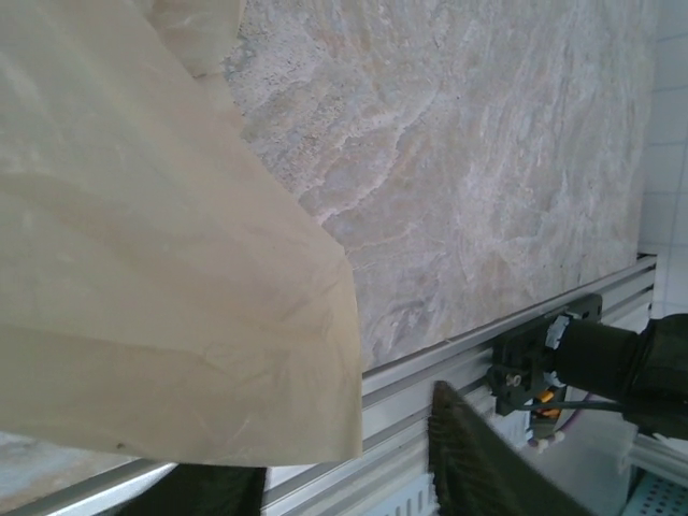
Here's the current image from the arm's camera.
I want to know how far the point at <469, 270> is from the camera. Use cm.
Around 30.4 cm.

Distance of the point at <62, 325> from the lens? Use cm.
Around 14.3 cm.

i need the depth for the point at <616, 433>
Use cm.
Around 58.7 cm.

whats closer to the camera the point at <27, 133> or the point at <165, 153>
The point at <27, 133>.

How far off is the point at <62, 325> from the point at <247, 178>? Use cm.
Around 8.9 cm.

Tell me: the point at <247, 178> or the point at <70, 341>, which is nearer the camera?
The point at <70, 341>.

